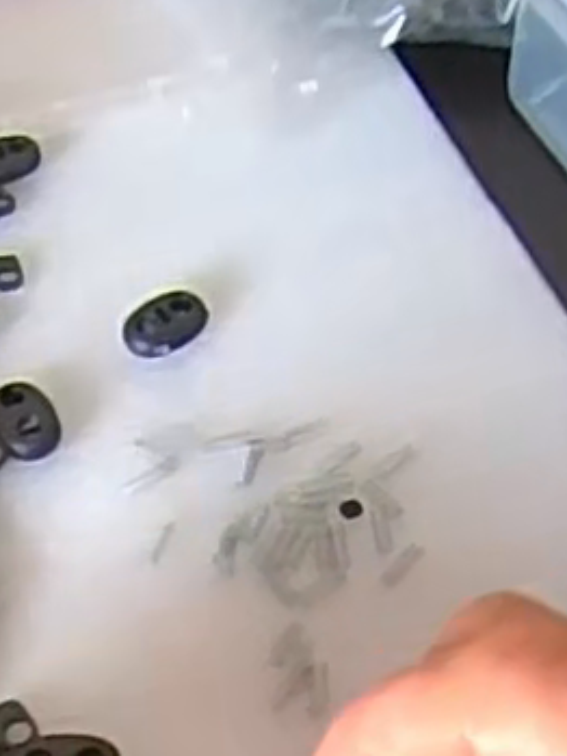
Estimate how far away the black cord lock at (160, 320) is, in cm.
35.3
